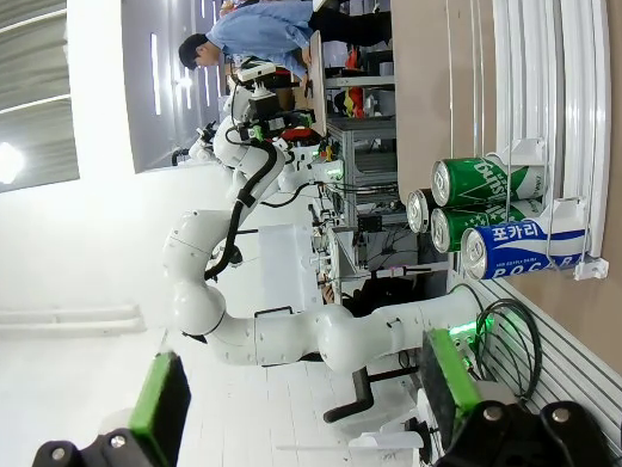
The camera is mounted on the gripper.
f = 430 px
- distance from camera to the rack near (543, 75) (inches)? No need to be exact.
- ~17 in.
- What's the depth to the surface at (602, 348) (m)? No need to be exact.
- ~0.38 m.
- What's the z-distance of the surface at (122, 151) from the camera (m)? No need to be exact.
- ~3.90 m.
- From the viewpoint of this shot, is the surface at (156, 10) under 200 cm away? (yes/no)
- No.
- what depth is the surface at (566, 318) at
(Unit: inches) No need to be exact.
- ~18 in.
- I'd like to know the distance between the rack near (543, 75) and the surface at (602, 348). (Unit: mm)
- ~319 mm.
